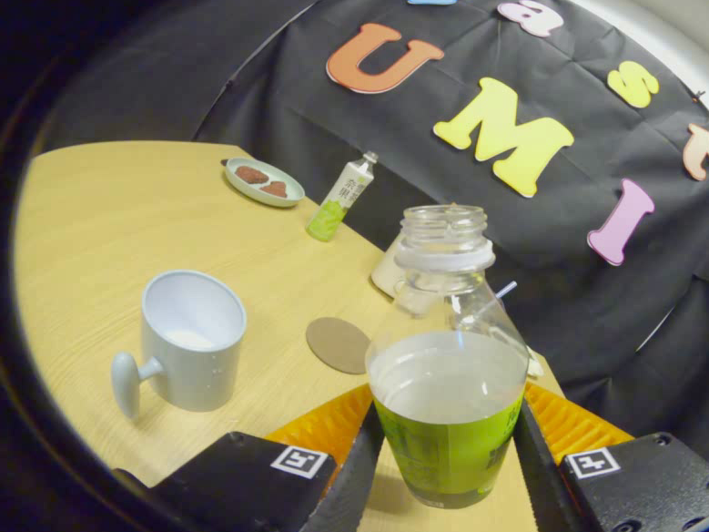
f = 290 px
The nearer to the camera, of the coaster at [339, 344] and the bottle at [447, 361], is the bottle.
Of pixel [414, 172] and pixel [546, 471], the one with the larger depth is pixel [414, 172].
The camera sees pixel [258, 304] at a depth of 35.2 cm.
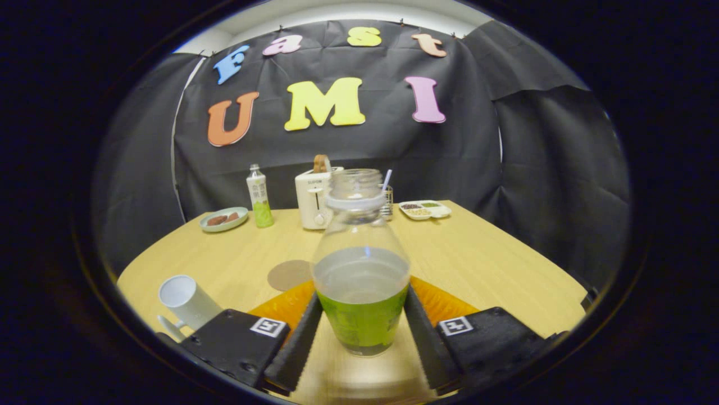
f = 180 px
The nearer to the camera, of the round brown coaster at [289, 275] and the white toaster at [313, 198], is the round brown coaster.
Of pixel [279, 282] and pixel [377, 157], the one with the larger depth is pixel [377, 157].
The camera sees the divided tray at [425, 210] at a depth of 53.7 cm.
